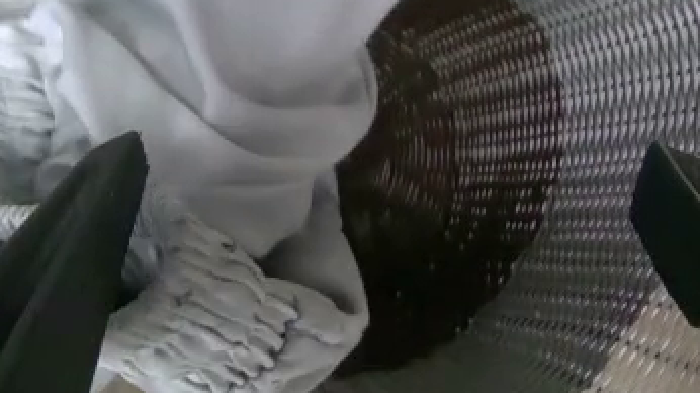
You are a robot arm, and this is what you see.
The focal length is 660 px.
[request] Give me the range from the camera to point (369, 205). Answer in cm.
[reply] About 67.7 cm from the camera.
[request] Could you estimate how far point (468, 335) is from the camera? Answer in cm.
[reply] It's roughly 53.9 cm from the lens.
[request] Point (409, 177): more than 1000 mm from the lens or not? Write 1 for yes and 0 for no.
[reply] 0
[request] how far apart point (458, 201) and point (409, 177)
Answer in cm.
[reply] Around 5.7 cm, point to point.
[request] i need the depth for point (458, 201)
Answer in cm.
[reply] Approximately 68.7 cm.
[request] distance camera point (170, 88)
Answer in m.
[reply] Depth: 0.195 m.
